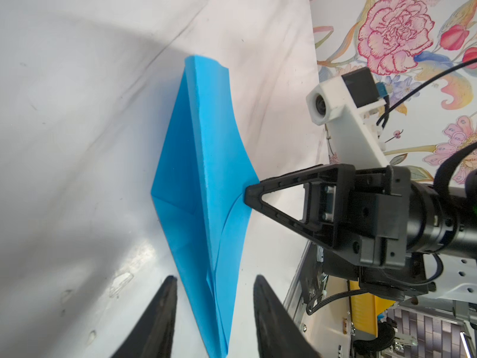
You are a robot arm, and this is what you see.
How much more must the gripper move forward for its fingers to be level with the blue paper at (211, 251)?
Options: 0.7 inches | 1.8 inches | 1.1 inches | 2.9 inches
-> 1.8 inches
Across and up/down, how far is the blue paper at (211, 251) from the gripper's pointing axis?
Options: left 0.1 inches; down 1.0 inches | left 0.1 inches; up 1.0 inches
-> left 0.1 inches; down 1.0 inches
